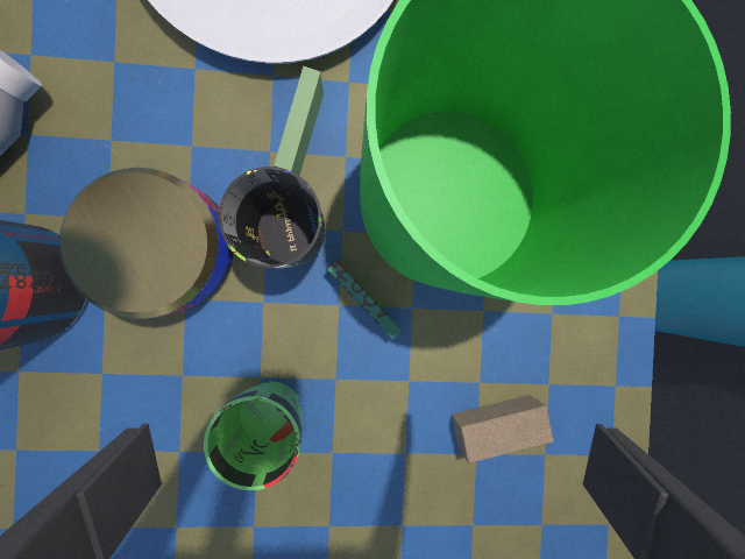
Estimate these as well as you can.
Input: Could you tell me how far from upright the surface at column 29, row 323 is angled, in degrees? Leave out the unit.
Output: 0
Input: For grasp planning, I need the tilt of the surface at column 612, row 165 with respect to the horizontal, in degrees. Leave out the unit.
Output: 89
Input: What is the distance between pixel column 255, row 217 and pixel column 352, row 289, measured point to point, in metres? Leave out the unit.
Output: 0.08
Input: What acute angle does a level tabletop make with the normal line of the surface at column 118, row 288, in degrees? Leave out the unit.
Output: 90
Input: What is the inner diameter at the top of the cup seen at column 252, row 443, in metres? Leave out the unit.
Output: 0.05
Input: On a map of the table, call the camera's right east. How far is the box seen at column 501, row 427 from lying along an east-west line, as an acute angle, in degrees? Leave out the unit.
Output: 12
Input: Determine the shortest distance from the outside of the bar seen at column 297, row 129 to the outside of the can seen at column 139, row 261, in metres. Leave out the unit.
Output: 0.04
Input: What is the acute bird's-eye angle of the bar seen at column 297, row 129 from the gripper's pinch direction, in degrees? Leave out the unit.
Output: 74
